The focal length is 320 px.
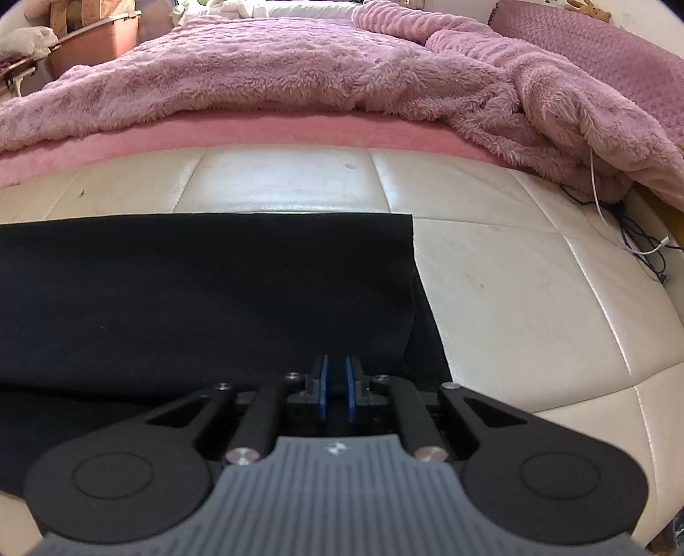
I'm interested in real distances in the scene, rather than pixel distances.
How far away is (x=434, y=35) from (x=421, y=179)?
96.4 cm

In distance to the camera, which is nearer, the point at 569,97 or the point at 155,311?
the point at 155,311

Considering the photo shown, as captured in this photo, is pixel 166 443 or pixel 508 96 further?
pixel 508 96

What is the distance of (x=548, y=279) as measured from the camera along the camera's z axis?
23.6 centimetres

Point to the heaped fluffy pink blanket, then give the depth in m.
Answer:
[299, 72], 0.360 m

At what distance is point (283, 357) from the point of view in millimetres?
152

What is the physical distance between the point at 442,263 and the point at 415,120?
0.288 meters

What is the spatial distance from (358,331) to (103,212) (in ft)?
0.920

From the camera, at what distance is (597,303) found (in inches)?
8.79

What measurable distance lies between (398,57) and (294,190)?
288mm

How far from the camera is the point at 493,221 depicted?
279mm

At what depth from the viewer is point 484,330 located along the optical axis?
0.652ft

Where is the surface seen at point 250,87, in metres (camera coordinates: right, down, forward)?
(-0.117, -0.268, 0.355)

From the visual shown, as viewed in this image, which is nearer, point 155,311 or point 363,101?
point 155,311

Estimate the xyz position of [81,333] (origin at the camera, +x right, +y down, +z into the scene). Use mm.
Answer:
(-151, 27, 142)

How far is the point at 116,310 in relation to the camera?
154 millimetres

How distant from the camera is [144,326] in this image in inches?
5.97

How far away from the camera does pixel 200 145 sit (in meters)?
0.351
